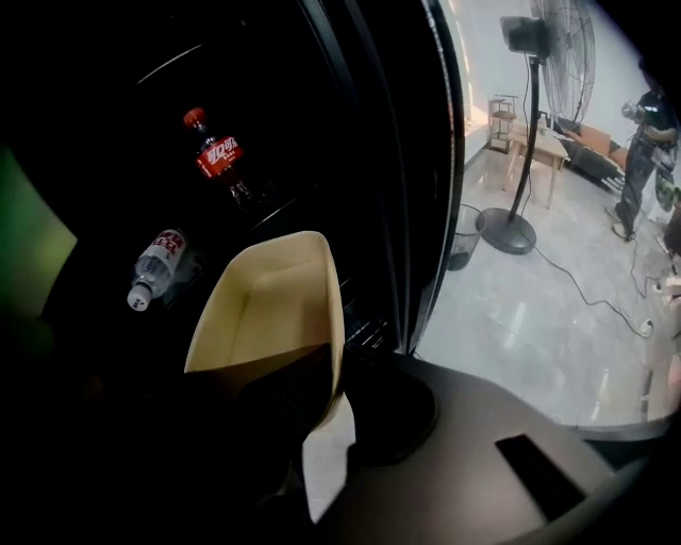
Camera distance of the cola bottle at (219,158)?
0.145m.
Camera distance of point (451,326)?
0.550m.
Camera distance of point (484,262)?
0.637m.
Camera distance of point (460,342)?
0.506m.
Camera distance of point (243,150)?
0.157m.
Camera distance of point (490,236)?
0.677m.
